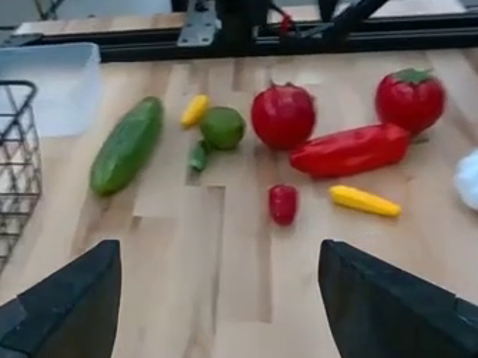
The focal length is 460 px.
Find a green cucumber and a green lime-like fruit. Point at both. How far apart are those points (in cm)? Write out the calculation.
Green cucumber: at (127, 148), depth ~ 48.3 cm
Green lime-like fruit: at (222, 123), depth ~ 49.4 cm
Difference across the image ~ 10.4 cm
Depth difference = 49.4 - 48.3 = 1.1 cm
Distance = sqrt(difference across the image**2 + depth difference**2) = sqrt(10.4**2 + 1.1**2) = 10.5 cm
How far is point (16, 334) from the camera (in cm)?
6.3
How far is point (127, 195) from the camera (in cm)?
47.6
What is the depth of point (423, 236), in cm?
39.5
